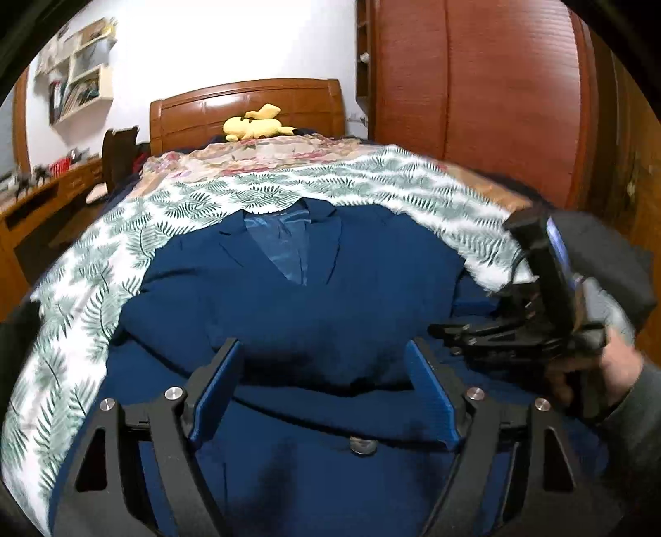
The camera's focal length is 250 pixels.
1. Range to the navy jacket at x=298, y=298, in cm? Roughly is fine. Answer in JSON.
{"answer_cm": 27}
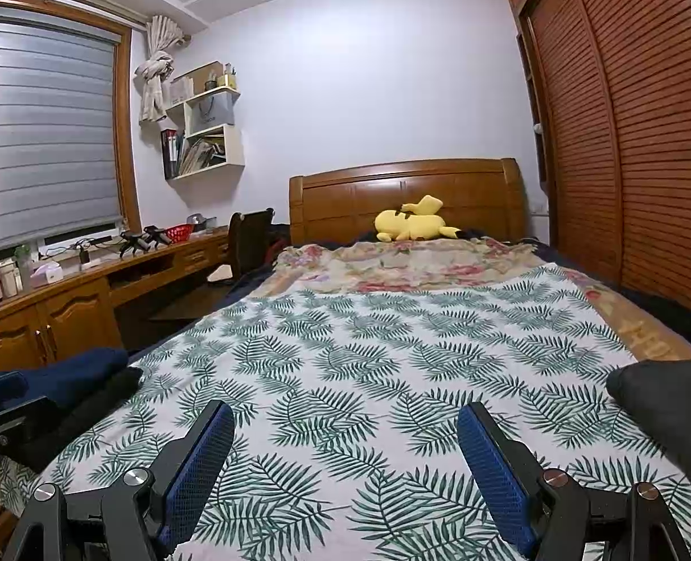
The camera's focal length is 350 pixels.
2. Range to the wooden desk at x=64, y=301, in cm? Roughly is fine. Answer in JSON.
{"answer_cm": 101}
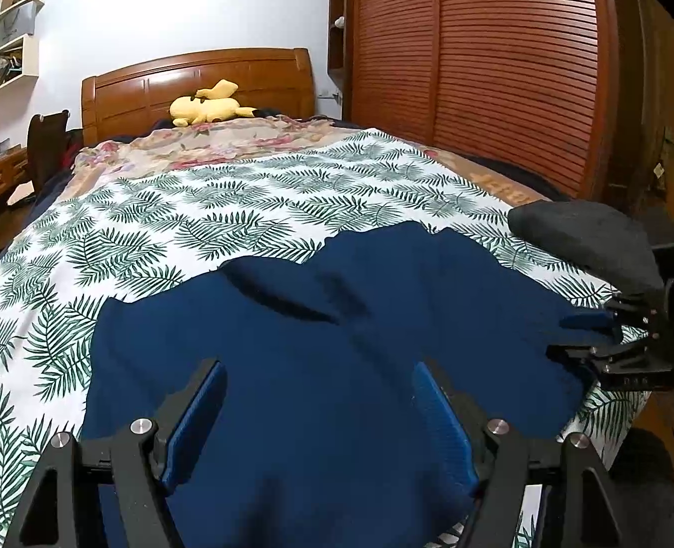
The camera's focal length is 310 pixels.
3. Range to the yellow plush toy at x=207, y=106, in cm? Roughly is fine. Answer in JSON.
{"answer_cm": 134}
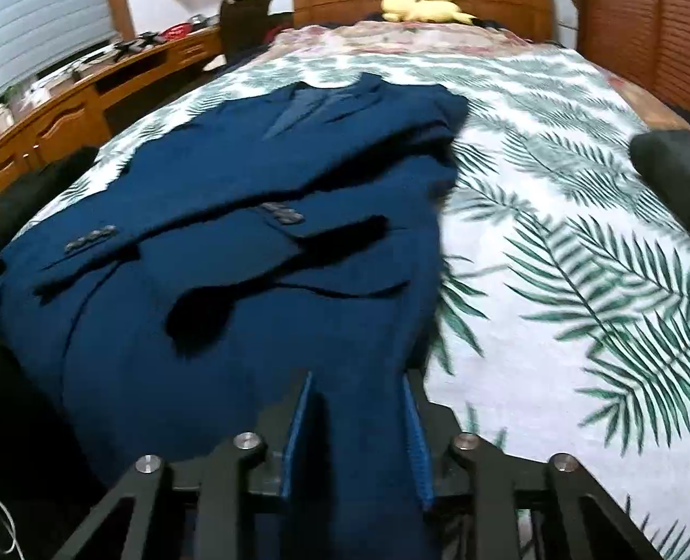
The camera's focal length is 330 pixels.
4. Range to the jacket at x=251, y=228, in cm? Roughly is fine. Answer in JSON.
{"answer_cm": 19}
